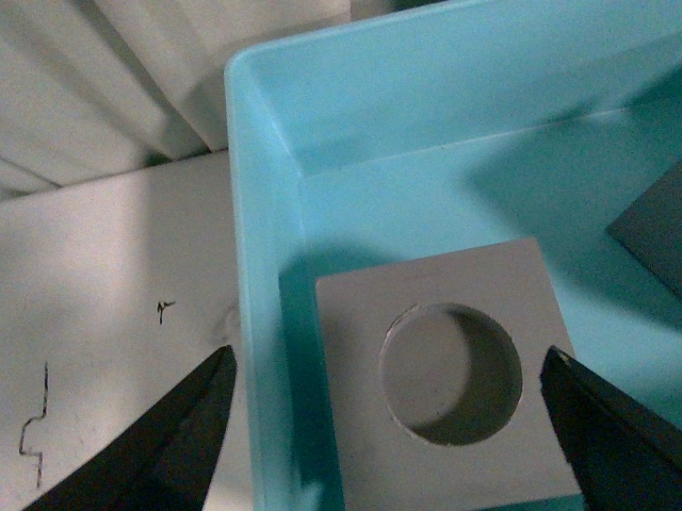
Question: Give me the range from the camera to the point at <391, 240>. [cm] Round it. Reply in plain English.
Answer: Estimated at 26 cm.

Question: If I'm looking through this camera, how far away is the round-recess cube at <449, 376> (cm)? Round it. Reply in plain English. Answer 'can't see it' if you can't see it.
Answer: About 16 cm from the camera.

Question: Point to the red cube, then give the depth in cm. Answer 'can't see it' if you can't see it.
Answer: can't see it

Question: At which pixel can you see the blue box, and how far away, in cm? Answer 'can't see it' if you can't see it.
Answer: <261, 244>, 18 cm

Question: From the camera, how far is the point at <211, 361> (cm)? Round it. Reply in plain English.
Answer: Roughly 9 cm.

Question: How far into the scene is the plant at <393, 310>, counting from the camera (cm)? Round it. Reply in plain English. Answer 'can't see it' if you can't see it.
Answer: can't see it

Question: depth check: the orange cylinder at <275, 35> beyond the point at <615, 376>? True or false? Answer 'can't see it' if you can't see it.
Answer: can't see it

